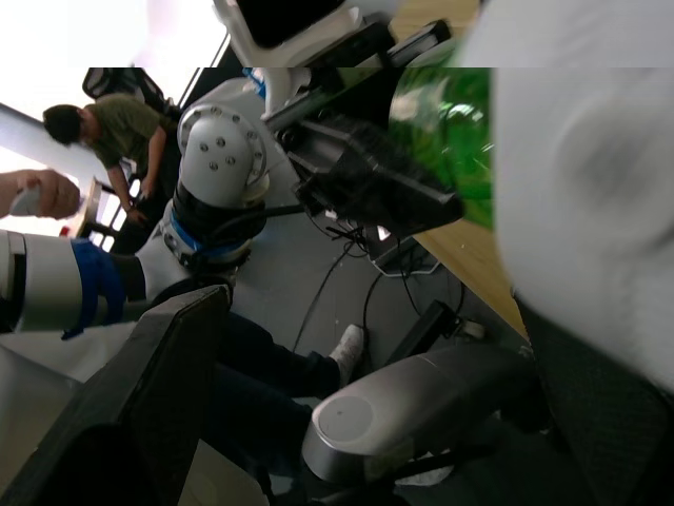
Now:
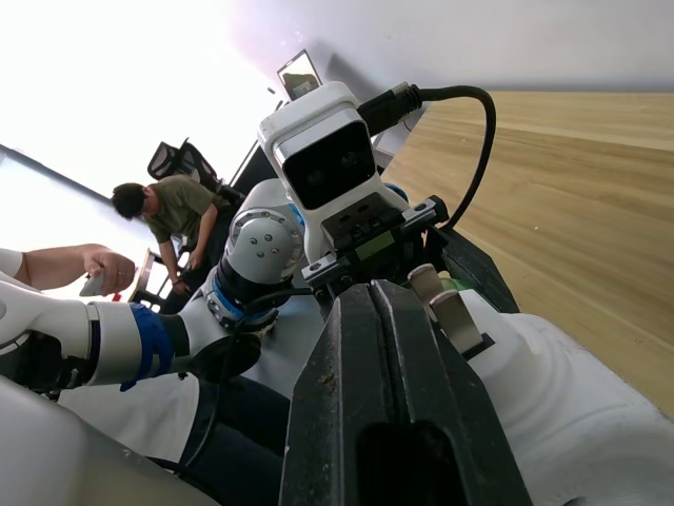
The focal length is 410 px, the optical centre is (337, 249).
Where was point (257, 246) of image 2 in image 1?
[208, 154]
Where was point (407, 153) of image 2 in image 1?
hidden
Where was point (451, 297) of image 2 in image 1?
moved
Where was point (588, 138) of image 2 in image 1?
hidden
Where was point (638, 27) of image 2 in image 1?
out of view
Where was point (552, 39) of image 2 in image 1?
out of view
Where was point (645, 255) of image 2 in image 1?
hidden
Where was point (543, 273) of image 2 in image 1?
hidden
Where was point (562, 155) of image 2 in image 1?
hidden
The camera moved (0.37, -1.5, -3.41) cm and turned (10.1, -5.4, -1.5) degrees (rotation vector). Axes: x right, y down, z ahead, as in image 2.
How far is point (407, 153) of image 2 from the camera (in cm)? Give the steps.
Match in image 1: hidden, so can't triangulate
Estimated depth ≈ 68.7 cm
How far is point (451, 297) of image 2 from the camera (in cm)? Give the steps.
Match in image 1: it moved, so can't triangulate
Estimated depth ≈ 10.4 cm
